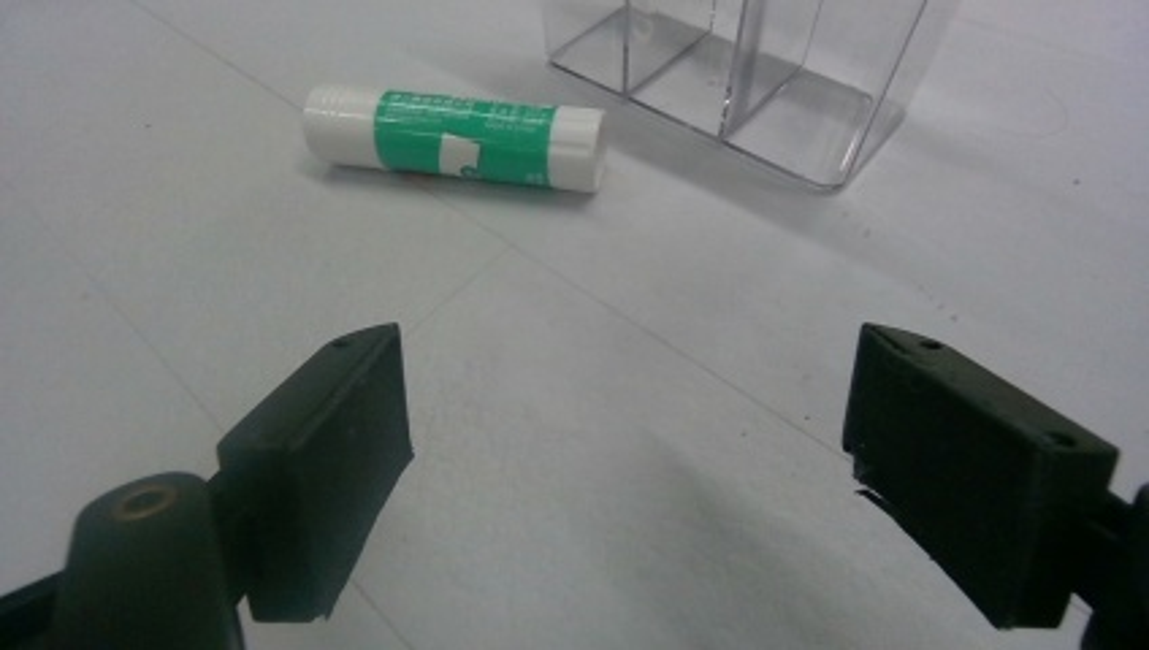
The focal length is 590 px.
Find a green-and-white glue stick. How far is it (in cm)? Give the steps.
Position in the image: (388, 128)
Edge pixels: (303, 118), (602, 152)
Size in the image = √((602 − 303)² + (152 − 118)²) = 301 px
True size ≈ 9.7 cm
Distance from the camera = focal length × true size ÷ size in the image = 590 × 9.7 ÷ 301 = 19.0 cm
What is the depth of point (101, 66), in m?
0.255
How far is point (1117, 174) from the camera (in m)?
0.190
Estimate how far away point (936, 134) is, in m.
0.204
